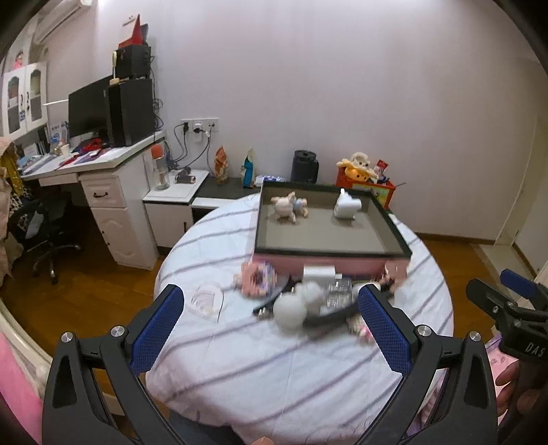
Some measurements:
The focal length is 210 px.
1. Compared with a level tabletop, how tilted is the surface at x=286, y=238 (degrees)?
1 deg
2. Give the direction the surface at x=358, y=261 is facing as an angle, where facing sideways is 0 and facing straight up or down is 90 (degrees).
6 deg
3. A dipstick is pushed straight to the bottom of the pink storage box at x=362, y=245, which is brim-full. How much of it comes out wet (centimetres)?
5 centimeters
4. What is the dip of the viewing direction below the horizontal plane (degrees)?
36 deg
